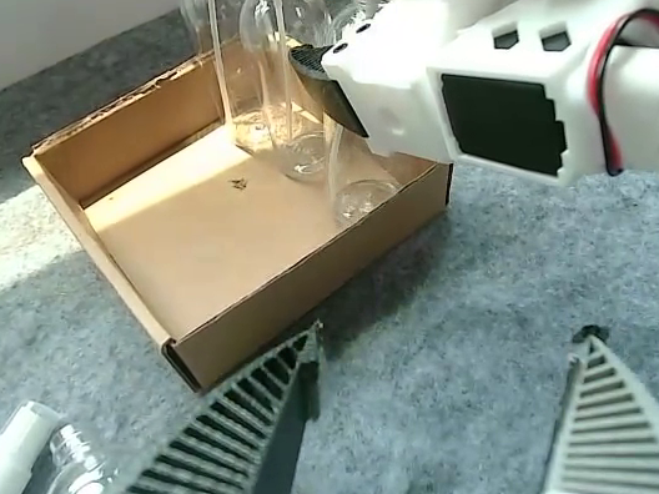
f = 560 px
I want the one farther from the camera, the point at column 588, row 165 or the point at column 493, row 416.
The point at column 493, row 416.

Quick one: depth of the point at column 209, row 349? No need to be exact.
22 cm.

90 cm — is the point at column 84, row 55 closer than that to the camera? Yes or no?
Yes.

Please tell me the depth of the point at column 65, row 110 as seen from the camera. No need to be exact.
38 cm.

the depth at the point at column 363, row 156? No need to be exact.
31 cm.

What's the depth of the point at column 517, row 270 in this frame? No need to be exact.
25 cm.

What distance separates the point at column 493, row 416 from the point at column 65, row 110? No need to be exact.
33 cm.

